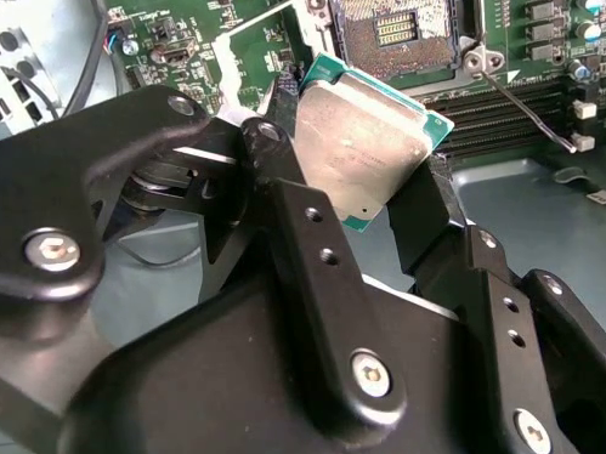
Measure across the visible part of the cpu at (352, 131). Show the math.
True size ~ 4.3 cm
Edge pixels: (301, 86), (405, 178)
Size in pixels = sqrt((405 - 301)**2 + (178 - 86)**2) = 139 px
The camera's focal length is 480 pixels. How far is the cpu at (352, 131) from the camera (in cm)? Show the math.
Distance from the camera = focal length * true size / size in pixels = 480 * 4.3 / 139 = 14.8 cm
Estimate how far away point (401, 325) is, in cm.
8.3
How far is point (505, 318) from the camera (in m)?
0.09
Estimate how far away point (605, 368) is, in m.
0.09
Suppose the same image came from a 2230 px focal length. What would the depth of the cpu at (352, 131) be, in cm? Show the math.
Distance from the camera = focal length * true size / size in pixels = 2230 * 4.3 / 139 = 69.0 cm
